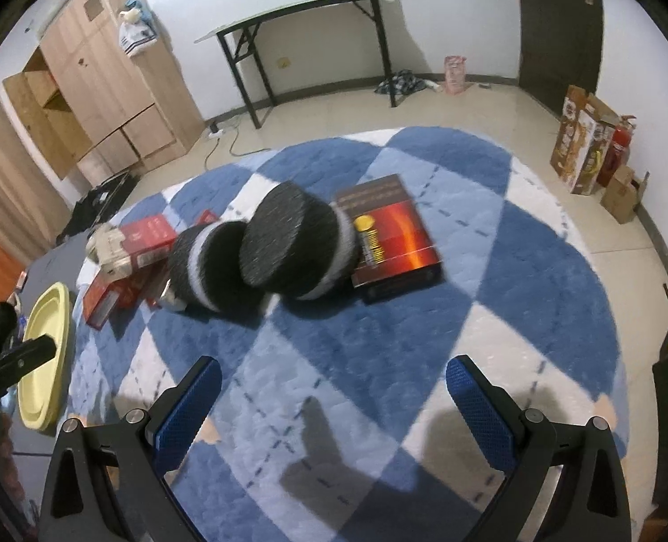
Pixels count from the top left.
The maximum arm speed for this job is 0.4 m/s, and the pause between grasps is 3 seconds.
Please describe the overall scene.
The scene is an indoor room with white walls, a pale tiled floor, a wooden cabinet and a dark door. A round surface with a blue and white checkered cover fills the centre, holding red and dark boxes beside two dark cylindrical objects. A table with black legs stands against the far wall, and cardboard boxes and a red fire extinguisher rest on the floor to the right.
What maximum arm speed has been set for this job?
The maximum arm speed is set to 0.4 m/s.
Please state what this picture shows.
The picture shows a round table with a blue and white checkered cover holding several boxes and two dark cylindrical objects with light bands, with two gripper jaws in the foreground.
Find the depth of the dark red box at column 390, row 237. Tell me briefly.
Close to 0.199 meters.
Report the point-to-point distance between pixel column 511, row 367 and the dark red box at column 390, row 237. Tell me briefly.
I'd say 0.128 meters.
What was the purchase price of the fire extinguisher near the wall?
The price of the fire extinguisher cannot be determined from the photo.
